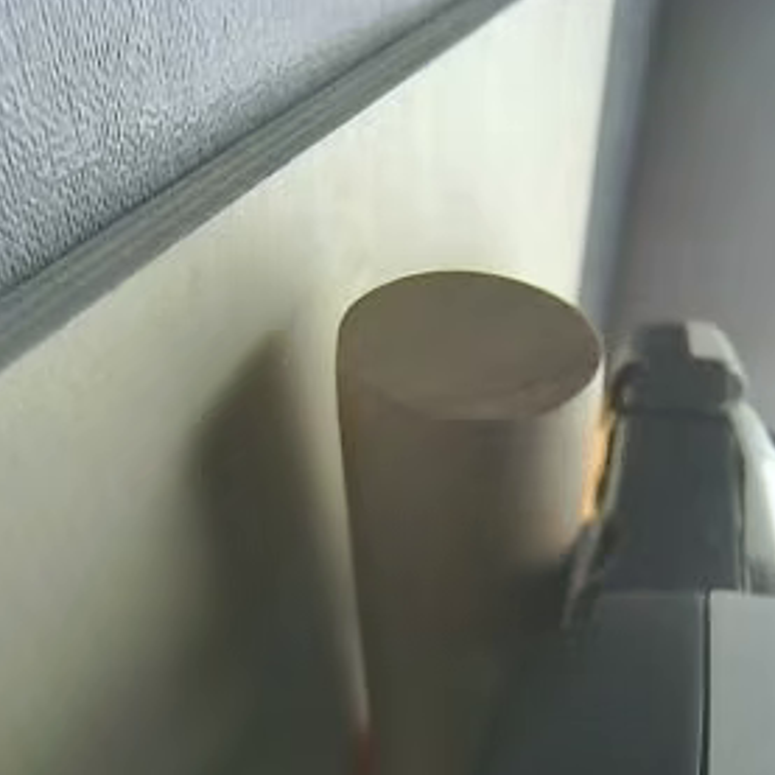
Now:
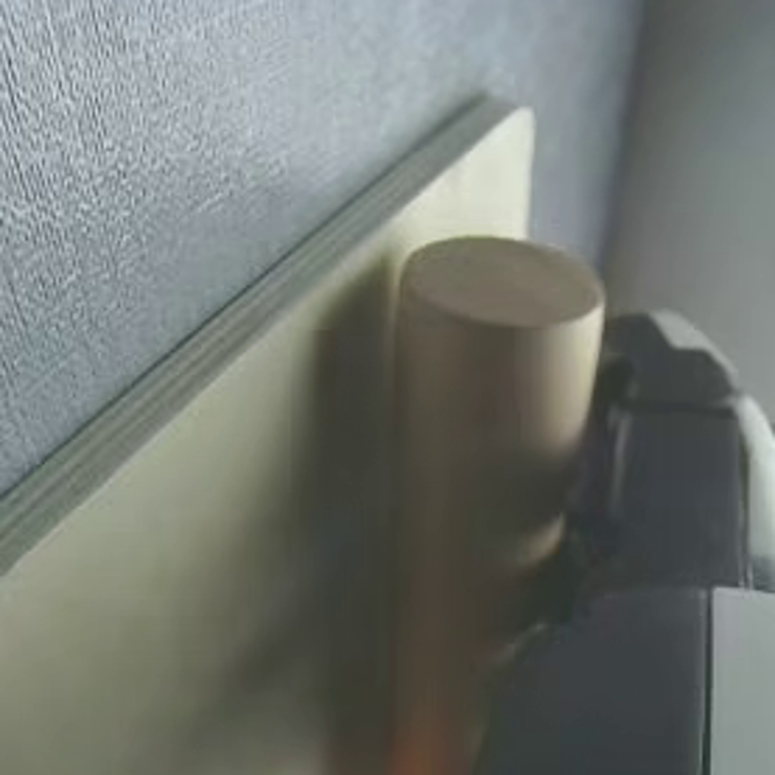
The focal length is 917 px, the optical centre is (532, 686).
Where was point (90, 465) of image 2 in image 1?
moved
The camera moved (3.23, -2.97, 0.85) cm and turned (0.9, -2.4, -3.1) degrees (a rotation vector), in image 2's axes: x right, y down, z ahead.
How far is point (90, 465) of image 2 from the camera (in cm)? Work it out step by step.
In image 1: it moved, so can't triangulate
Estimated depth ≈ 8.8 cm
